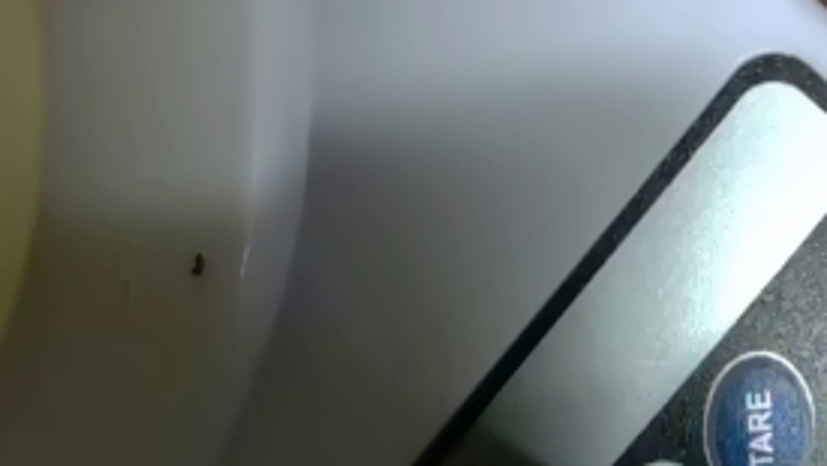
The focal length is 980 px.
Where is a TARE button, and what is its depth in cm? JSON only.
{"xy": [759, 416], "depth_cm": 9.6}
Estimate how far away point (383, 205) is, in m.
0.090
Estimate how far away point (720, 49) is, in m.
0.089
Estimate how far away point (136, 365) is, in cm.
8.0
